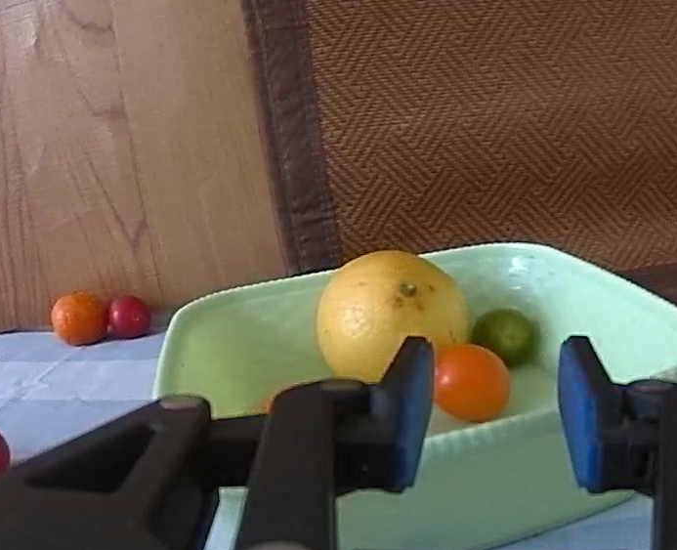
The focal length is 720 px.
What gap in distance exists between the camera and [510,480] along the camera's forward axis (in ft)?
0.630

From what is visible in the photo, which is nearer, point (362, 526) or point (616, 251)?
point (362, 526)

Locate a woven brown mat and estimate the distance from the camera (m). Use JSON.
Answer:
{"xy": [539, 15], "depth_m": 0.399}

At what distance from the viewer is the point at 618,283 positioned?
0.867 feet

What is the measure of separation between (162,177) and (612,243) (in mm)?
292

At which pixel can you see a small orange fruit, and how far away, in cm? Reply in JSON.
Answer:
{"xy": [473, 383], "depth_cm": 27.1}

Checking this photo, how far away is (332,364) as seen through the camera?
303mm

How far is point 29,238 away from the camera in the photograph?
48.9 cm

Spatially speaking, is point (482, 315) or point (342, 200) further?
point (342, 200)

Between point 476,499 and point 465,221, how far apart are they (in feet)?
0.901

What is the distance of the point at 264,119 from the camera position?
436mm

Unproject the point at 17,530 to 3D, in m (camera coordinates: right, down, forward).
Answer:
(-0.033, 0.026, 0.064)

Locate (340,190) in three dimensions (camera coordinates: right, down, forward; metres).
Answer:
(0.001, -0.051, 0.445)

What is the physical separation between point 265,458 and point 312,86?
0.366 metres

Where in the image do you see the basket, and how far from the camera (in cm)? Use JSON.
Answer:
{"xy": [635, 311], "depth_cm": 25.0}

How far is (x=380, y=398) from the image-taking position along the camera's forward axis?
0.343ft

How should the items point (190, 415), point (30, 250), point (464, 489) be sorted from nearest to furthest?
point (190, 415), point (464, 489), point (30, 250)

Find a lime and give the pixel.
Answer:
(507,335)

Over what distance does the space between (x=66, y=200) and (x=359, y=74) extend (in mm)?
220

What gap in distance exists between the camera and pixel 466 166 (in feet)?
1.413

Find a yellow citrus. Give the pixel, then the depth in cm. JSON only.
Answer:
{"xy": [393, 311], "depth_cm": 28.4}

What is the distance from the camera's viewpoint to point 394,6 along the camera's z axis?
0.402m
